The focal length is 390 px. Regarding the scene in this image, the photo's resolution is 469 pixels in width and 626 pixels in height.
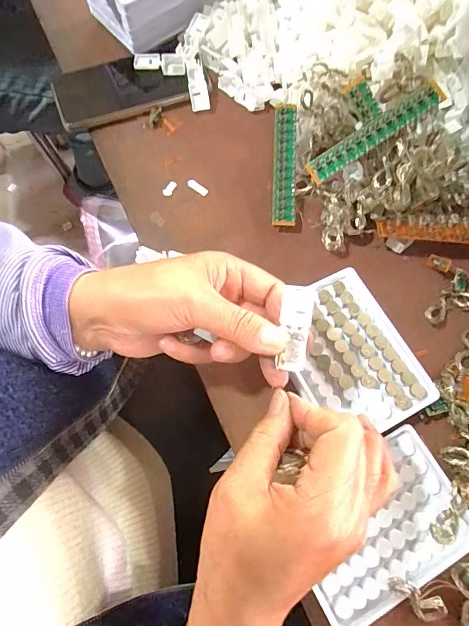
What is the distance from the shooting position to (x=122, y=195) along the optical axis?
0.395 meters

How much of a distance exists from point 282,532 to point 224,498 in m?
0.035

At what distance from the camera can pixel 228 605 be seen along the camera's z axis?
0.627ft

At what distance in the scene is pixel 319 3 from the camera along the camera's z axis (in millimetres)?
398

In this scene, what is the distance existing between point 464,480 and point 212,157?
0.374m

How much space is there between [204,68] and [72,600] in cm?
52.0

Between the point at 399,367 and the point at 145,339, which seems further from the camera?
the point at 399,367

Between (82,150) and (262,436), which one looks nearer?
(262,436)

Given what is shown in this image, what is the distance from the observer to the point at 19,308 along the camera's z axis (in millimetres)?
245

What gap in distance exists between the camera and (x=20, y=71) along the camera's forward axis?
0.675 metres

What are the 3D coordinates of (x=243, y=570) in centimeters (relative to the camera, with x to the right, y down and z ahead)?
(0.4, 12.6, 18.9)

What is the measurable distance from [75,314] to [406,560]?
0.959 ft

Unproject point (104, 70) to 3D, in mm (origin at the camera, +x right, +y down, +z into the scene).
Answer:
(-168, -312, 497)

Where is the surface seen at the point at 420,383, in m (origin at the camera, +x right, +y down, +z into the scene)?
(0.151, 0.057, 0.314)

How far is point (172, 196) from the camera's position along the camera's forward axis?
39.5 centimetres

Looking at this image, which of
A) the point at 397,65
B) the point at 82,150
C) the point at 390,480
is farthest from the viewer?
the point at 82,150

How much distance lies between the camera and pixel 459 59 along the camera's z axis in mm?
385

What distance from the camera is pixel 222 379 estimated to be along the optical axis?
0.336 meters

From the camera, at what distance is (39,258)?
25.3 cm

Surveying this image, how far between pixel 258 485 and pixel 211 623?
0.234 ft

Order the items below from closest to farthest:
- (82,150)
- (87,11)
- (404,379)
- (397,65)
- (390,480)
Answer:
(390,480)
(404,379)
(397,65)
(87,11)
(82,150)

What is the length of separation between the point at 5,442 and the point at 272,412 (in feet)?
0.510
